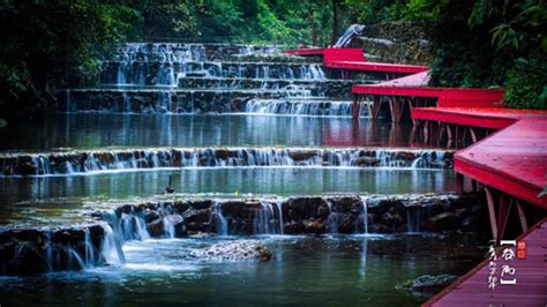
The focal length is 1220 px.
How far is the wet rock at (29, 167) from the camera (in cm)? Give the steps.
Edges: (20, 168), (37, 168)
Actual size ~ 33.6 cm
Size in pixels = 37 - 20 = 17 px
Distance from the camera = focal length * actual size / size in pixels = 1220 * 33.6 / 17 = 2411.3 cm
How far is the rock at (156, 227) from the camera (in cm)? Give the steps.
Edges: (157, 219), (157, 237)
Actual size ~ 29.8 cm
Size in pixels = 237 - 219 = 18 px
Distance from the camera = focal length * actual size / size in pixels = 1220 * 29.8 / 18 = 2019.8 cm
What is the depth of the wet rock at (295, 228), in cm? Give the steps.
Edges: (283, 227), (305, 227)
Actual size ~ 36.5 cm
Size in pixels = 305 - 283 = 22 px
Distance from the camera = focal length * actual size / size in pixels = 1220 * 36.5 / 22 = 2024.1 cm
